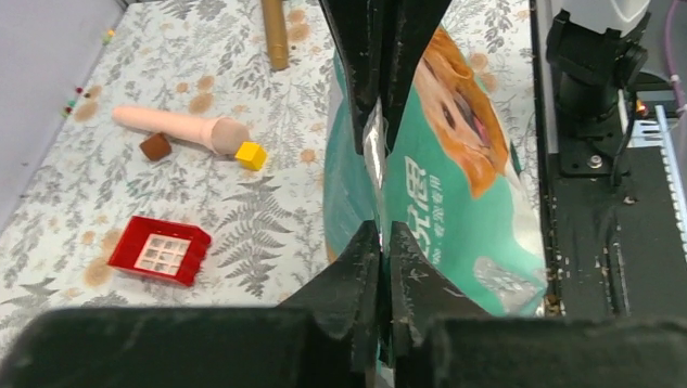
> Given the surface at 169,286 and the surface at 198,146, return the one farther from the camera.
the surface at 198,146
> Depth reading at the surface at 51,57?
778 mm
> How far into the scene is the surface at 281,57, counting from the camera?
680 mm
